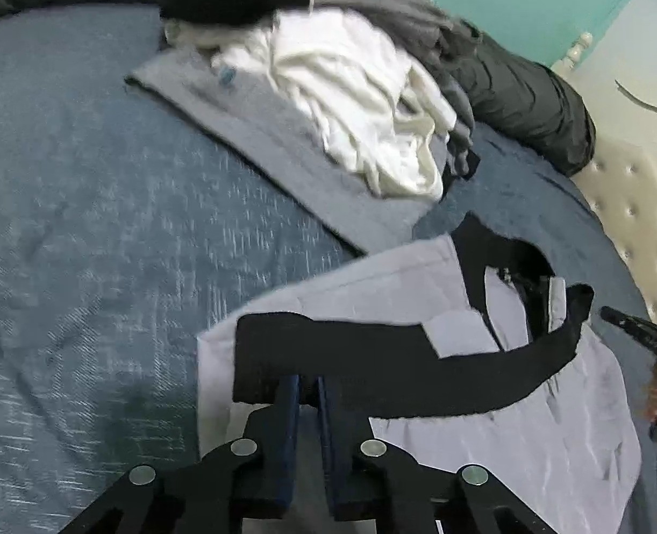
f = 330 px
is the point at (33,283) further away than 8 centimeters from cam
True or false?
True
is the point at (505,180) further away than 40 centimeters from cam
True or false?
True
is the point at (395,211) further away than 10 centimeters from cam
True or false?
True
